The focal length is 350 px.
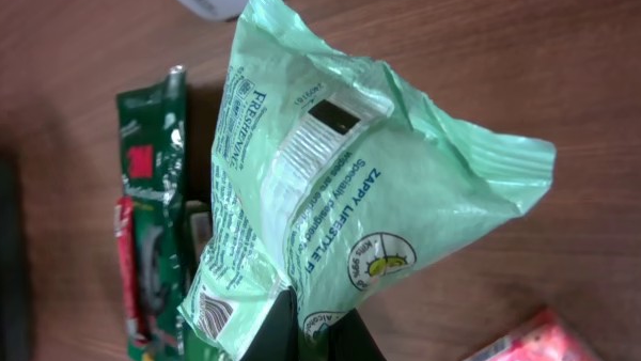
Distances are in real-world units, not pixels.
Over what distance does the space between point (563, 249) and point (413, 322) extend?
0.10 metres

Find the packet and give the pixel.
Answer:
(340, 191)

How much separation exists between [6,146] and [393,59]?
1.939ft

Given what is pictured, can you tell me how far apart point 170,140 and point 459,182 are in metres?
0.26

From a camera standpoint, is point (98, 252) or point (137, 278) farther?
point (98, 252)

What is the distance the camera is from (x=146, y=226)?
31.6 cm

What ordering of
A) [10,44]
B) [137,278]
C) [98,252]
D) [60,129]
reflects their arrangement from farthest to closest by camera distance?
1. [10,44]
2. [60,129]
3. [98,252]
4. [137,278]

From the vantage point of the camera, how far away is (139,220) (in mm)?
332

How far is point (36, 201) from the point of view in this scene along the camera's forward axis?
0.47 m

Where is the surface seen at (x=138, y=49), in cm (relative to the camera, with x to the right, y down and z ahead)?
(-19.4, -13.9, 36.3)

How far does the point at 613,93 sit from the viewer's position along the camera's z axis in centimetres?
18.5

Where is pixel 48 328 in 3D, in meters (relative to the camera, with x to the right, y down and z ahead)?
(-0.372, 0.202, 0.464)

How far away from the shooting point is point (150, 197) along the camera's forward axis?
30.2 cm

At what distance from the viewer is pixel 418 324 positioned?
0.770ft

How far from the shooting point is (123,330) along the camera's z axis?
0.39m

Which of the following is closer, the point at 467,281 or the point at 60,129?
the point at 467,281

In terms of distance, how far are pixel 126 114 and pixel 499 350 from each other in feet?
1.22

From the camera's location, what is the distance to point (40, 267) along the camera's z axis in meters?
0.47
